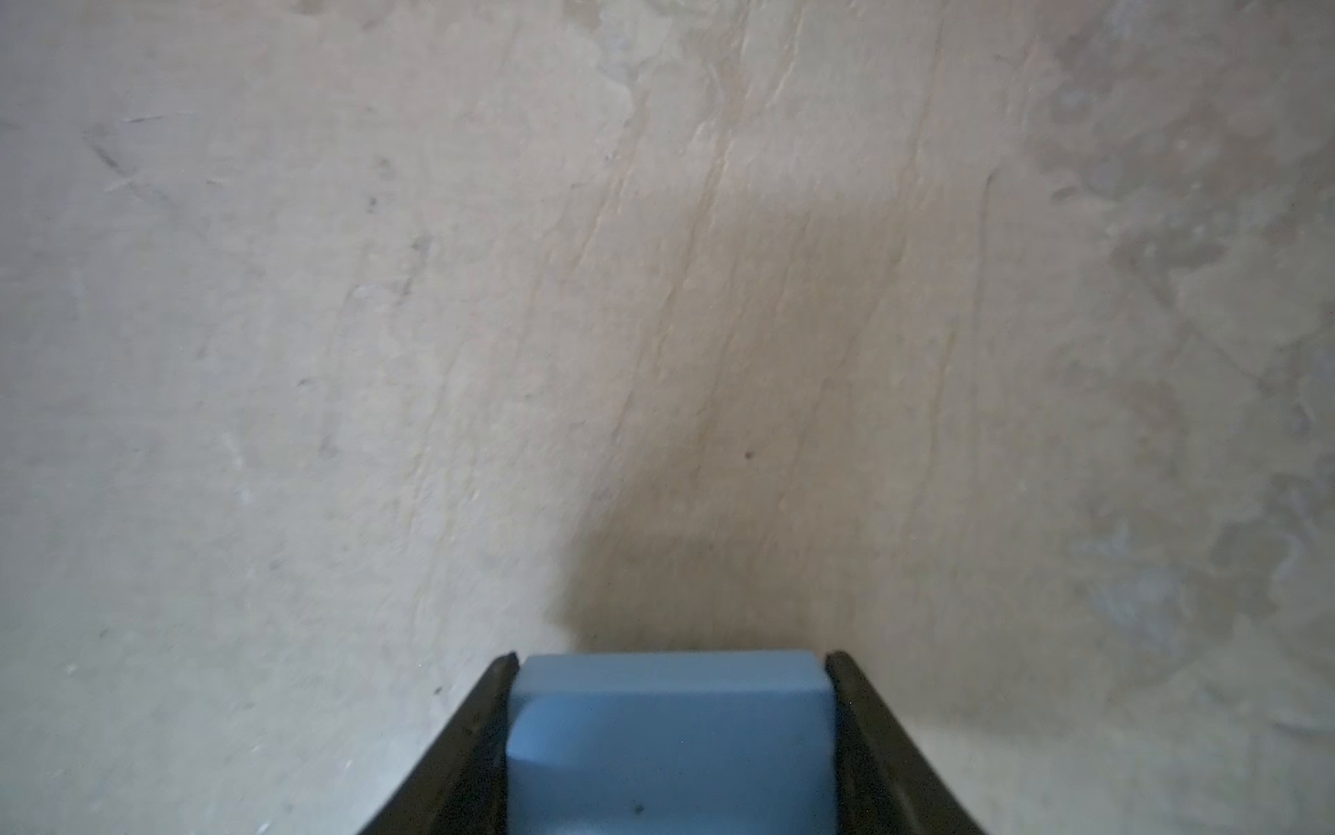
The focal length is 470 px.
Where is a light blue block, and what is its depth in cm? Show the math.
Location: (656, 743)
Endpoints: (507, 743), (834, 743)
Size in the image = 834 - 507 = 327 px
Actual size ≈ 5.5 cm
Distance from the camera = focal length · actual size / size in the image = 470 · 5.5 / 327 = 7.9 cm
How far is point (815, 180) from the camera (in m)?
0.113
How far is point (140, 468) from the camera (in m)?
0.123
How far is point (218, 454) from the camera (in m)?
0.121
